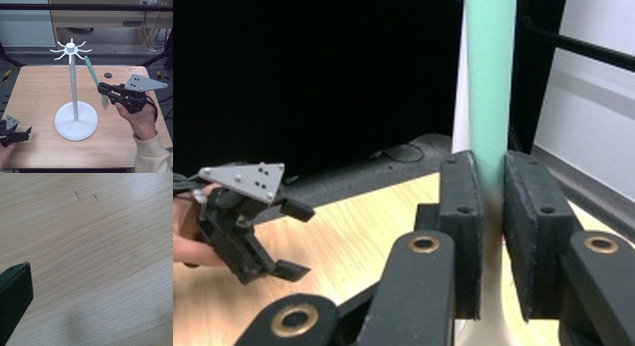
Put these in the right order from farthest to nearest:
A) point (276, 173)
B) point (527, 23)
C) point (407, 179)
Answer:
point (407, 179) > point (527, 23) > point (276, 173)

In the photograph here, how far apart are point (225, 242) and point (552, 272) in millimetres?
417

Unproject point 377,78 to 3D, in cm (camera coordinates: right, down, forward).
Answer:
(-10.5, -39.1, 160.2)

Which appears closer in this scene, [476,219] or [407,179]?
[476,219]

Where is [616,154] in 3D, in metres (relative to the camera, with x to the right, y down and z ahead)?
(0.895, -0.077, 1.517)

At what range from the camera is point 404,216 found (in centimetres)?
62.2

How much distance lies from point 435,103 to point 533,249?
69.95 inches

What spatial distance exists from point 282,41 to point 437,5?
24.95 inches

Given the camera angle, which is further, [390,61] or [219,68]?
[390,61]

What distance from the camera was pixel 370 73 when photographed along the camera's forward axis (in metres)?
1.572

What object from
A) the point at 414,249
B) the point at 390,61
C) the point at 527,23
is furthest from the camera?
the point at 390,61

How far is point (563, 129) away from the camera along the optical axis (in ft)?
5.672

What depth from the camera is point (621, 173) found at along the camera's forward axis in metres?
1.520

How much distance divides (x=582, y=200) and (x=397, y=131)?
0.901 meters

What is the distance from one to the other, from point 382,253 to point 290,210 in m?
0.136

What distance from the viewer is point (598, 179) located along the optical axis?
1.629m

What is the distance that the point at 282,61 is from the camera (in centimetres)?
139.0

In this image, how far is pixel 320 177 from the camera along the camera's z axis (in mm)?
1793

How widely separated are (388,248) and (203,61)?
1.041 metres

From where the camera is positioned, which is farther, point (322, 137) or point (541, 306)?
point (322, 137)

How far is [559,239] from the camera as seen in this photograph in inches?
2.86

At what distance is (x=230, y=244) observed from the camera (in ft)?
1.409

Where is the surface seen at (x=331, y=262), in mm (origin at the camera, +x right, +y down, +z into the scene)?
(-95, 120, 539)
